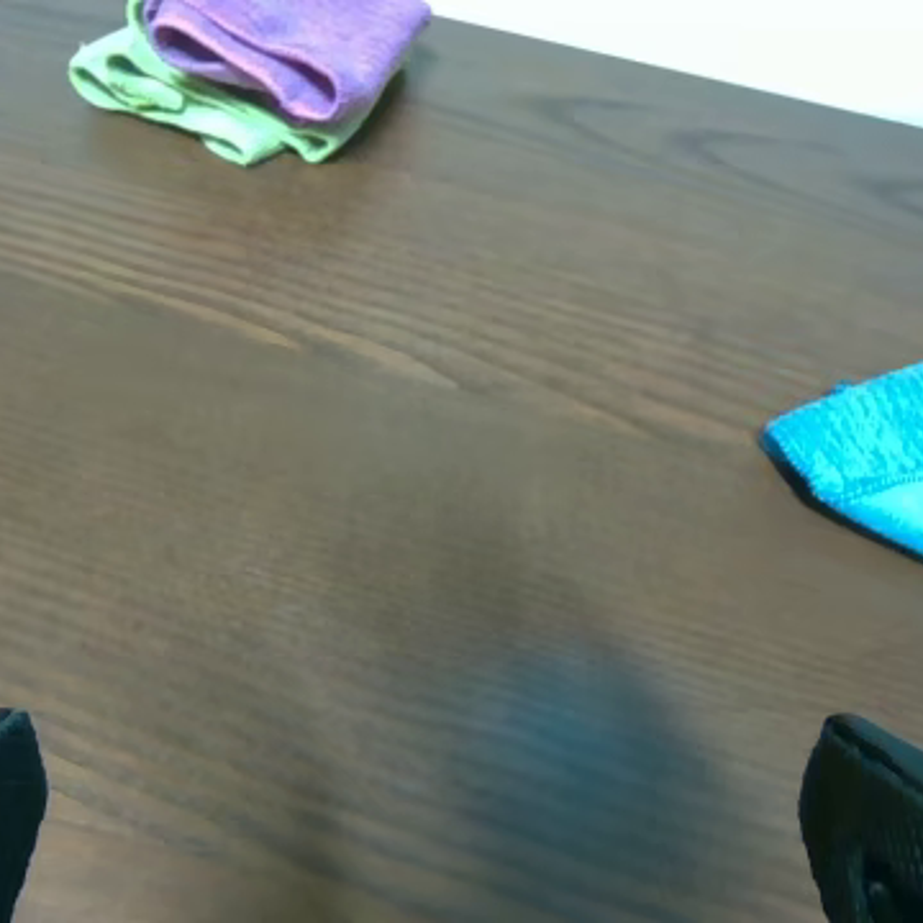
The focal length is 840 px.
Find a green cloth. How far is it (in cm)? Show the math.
Pixel: (121, 78)
Endpoints: (92, 42), (321, 157)
Size in pixels = √((321 − 92)² + (157 − 42)²) = 256 px
Physical size ≈ 12.4 cm
Depth = focal length × physical size ÷ size in pixels = 840 × 12.4 ÷ 256 = 40.7 cm
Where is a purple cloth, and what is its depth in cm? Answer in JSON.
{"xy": [311, 52], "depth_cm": 37.1}
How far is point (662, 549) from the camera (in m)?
0.278
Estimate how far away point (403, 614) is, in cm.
24.9
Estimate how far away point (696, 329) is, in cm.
36.1
